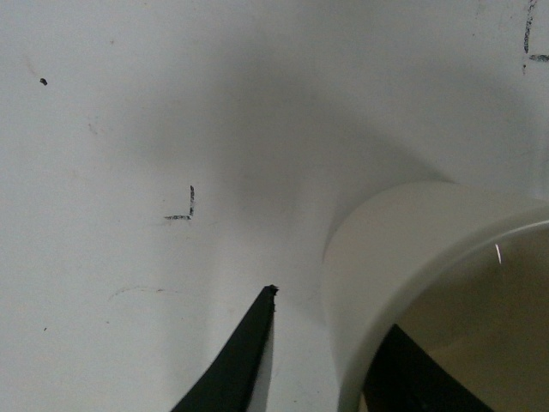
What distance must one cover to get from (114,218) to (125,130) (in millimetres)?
38

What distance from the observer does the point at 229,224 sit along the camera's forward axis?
14.9 cm

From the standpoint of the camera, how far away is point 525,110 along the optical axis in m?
0.143

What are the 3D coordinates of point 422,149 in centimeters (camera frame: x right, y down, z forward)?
(6.3, -2.6, 14.5)

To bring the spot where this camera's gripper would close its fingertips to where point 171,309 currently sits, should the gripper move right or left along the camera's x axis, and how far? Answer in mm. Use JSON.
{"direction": "left", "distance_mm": 56}

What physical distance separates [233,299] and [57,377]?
9.3 cm

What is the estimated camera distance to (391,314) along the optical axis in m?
0.096

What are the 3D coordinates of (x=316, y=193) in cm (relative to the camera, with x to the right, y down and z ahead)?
(1.8, -0.7, 14.8)

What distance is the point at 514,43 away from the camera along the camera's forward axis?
13.9cm

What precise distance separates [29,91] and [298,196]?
122 millimetres

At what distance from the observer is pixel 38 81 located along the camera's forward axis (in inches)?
5.59

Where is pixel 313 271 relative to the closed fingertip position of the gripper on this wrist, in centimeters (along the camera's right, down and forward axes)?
(0.8, 0.5, 5.0)

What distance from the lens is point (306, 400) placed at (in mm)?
160

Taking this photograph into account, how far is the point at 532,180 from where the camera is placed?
147 millimetres

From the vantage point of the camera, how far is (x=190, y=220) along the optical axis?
0.149m

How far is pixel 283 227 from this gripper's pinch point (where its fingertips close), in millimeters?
50

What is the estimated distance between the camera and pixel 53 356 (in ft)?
0.521

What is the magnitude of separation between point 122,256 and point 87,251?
1.5 centimetres

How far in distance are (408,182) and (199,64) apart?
10.1 cm

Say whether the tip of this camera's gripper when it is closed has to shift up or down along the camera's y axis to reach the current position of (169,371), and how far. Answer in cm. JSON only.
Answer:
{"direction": "down", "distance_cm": 5.3}

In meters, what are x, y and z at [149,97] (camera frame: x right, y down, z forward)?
(-0.052, -0.048, 0.143)

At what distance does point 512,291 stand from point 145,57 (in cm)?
18.7
